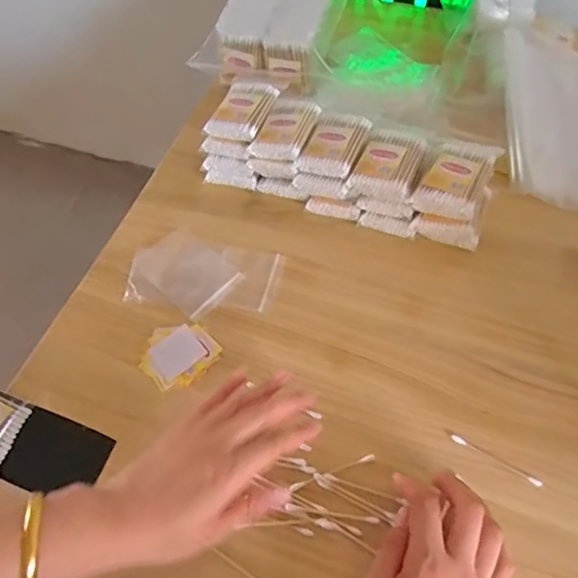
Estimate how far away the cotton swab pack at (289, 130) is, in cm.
55.6
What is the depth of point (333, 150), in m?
0.532
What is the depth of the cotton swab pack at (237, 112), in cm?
57.2
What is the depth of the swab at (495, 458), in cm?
42.8
